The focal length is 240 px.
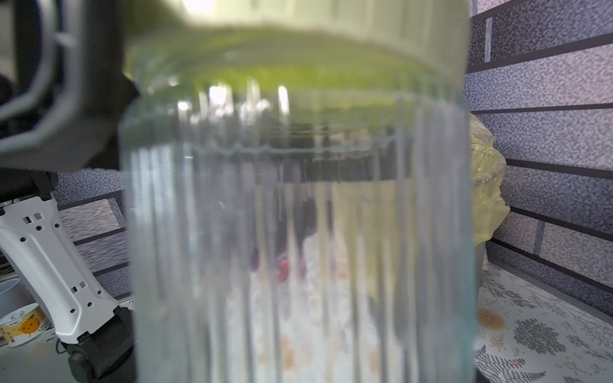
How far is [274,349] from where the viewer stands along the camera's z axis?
0.140 feet

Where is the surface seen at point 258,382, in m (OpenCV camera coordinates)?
(-0.009, 0.033, 0.043)

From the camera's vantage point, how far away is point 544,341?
1.150 ft

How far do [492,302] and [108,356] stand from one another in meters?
0.658

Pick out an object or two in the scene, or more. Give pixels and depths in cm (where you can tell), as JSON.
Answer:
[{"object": "yellow bag", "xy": [486, 188], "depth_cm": 25.3}, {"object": "wide clear jar", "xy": [296, 257]}]

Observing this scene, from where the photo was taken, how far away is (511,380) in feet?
1.037

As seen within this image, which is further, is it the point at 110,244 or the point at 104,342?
the point at 110,244

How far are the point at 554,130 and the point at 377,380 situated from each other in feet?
1.793

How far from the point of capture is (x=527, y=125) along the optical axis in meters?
0.435

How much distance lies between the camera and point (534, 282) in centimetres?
45.0

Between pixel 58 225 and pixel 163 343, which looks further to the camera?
pixel 58 225

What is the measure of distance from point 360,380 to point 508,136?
595 mm

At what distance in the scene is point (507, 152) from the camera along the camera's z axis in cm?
47.8

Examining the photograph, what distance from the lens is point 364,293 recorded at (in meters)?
0.045

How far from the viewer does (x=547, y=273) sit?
45.9 centimetres

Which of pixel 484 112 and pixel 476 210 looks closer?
pixel 476 210

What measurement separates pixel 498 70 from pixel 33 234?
2.581 ft

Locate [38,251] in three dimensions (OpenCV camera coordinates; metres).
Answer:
(-0.351, 0.073, 0.312)
